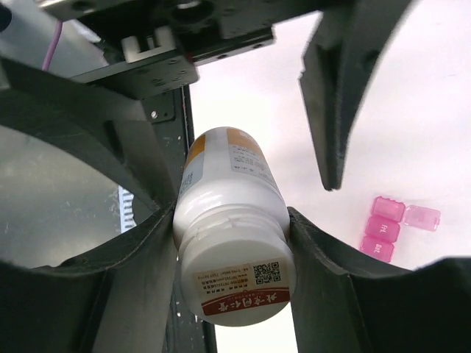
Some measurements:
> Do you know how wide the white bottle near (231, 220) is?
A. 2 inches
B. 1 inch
A.
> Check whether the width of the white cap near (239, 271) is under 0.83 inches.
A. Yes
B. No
B.
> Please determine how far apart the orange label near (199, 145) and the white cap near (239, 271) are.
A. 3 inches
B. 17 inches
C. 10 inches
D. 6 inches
A.
